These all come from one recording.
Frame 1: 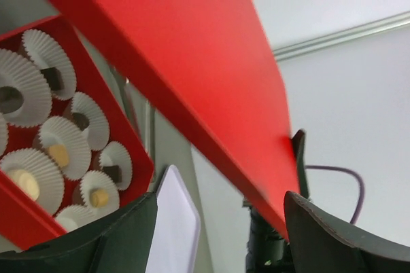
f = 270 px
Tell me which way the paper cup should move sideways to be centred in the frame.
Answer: Right
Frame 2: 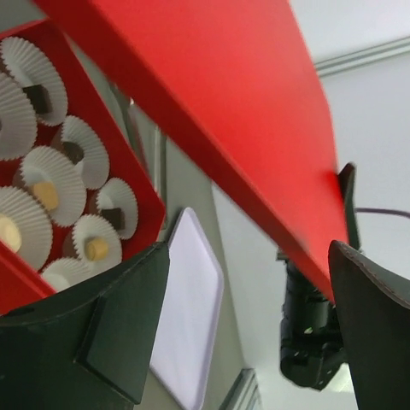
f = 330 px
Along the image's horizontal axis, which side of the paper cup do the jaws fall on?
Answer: Right
